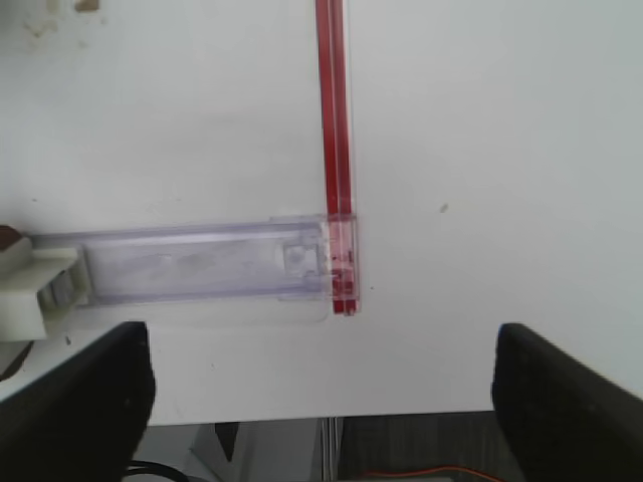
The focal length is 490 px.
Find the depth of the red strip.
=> 200 mm.
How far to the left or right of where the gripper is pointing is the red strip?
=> 8 mm to the right.
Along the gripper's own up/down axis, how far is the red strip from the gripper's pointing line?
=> 28 mm up.
